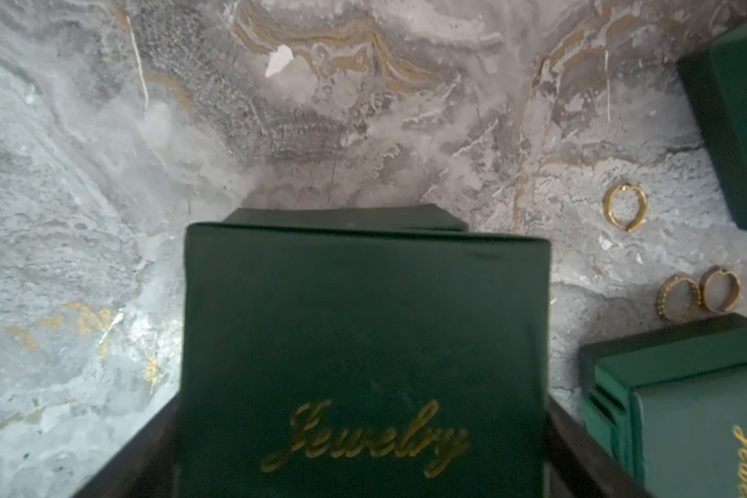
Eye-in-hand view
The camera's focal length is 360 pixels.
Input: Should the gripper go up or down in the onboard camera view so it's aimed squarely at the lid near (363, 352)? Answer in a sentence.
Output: Per the wrist feed, pointing the jaws at the lid near (363, 352) needs a move up.
